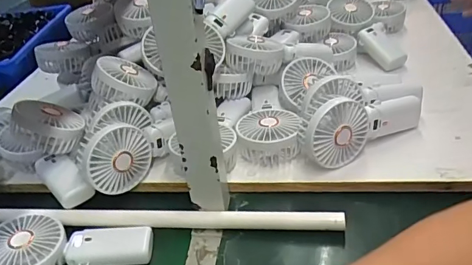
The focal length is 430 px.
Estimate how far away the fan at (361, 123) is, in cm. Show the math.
Edge pixels: (307, 155), (416, 96)
Physical size ≈ 15.8 cm
Apparent size = √((416 - 307)² + (155 - 96)²) = 124 px
Distance = focal length · physical size / apparent size = 430 · 15.8 / 124 = 54.8 cm
